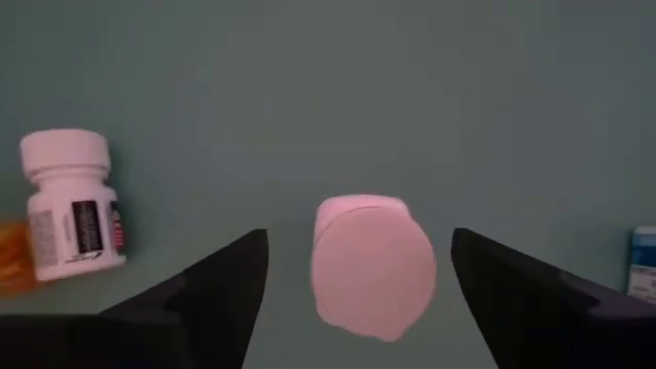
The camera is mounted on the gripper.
Question: In the image, to move the white-capped bottle to the white cap at (x=53, y=148), is the direction down or up?
(1) up (2) down
Answer: 1

Question: In which horizontal direction must the white-capped bottle be translated to be centred in the frame?
(1) left (2) right
Answer: 2

